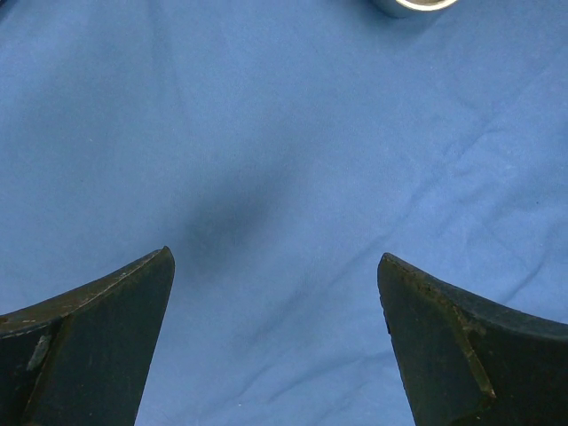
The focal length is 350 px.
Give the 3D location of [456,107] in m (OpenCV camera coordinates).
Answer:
(0.125, -0.075, 0.240)

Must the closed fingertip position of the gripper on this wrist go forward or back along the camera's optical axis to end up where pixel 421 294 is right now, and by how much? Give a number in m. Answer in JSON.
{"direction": "back", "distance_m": 0.046}

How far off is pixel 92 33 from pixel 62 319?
0.731 ft

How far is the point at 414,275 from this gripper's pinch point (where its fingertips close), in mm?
60

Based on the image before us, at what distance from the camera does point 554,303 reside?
0.908 ft

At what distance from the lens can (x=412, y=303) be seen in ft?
0.361

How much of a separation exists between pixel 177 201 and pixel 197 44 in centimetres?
10.8

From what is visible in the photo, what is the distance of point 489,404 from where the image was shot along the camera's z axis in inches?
2.78

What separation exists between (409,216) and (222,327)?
170mm

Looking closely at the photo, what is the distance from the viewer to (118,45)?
0.231 meters

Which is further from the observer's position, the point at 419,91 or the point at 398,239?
the point at 398,239

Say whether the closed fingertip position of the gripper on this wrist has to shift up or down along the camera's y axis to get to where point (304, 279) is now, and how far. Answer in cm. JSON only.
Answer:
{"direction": "down", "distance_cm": 3.1}

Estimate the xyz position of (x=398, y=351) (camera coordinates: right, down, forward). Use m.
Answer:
(0.043, 0.049, 0.123)

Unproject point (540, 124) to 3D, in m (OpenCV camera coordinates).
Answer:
(0.185, -0.064, 0.242)

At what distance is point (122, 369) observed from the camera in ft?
0.337

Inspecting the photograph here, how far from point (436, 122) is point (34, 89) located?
0.280 meters

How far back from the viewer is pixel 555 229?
26.1 centimetres

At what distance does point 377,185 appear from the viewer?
253 mm

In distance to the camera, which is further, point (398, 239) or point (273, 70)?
point (398, 239)

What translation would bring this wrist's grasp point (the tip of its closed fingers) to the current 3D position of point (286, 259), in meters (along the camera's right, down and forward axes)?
(0.008, 0.015, 0.117)

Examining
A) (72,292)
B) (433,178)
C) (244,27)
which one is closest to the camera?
(72,292)

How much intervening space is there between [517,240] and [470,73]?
13.0cm

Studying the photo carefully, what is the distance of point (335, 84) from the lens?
237 mm

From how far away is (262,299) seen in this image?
0.901 ft

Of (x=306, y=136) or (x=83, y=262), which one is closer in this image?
(x=306, y=136)

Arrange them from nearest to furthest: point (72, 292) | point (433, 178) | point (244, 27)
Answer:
point (72, 292)
point (244, 27)
point (433, 178)

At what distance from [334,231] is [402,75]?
11.8 centimetres
